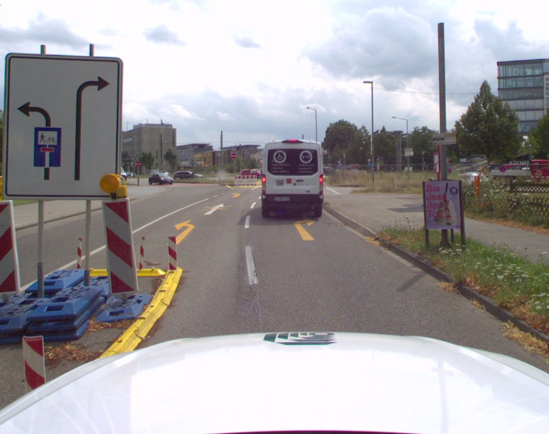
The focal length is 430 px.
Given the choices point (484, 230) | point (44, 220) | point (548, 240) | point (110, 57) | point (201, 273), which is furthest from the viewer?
point (44, 220)

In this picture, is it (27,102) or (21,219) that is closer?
(27,102)

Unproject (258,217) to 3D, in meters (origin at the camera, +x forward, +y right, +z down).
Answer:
(14.16, -0.47, -0.02)

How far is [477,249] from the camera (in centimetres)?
723

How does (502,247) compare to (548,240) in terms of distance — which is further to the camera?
(548,240)

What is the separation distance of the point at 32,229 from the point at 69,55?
9715mm

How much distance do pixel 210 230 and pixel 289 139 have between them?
3708 millimetres

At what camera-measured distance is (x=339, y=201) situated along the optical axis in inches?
723

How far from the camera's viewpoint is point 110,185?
208 inches

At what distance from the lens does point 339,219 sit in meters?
13.5

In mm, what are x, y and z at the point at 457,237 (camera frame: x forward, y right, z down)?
(8013, 3434, 364)

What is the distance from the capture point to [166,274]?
6.65 m

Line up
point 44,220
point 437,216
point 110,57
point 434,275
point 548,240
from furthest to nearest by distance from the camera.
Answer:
point 44,220
point 548,240
point 437,216
point 434,275
point 110,57

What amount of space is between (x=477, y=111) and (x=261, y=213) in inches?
2355

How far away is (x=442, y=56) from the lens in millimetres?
7353

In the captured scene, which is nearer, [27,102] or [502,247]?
[27,102]

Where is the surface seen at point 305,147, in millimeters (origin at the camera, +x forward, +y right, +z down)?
(13088, 1006, -2132)

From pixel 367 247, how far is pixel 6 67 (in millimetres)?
6629

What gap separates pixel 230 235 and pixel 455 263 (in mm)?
5734

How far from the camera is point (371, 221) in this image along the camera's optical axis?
11738 mm

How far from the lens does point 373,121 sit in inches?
1079

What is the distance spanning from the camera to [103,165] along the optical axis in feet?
16.4

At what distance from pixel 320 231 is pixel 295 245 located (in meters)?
2.13
